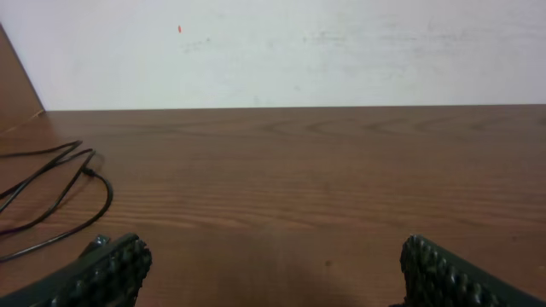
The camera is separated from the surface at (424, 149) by 44.8 centimeters.
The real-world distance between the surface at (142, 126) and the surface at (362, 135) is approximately 42.2 centimeters.
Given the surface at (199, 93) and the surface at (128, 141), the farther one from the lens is the surface at (199, 93).
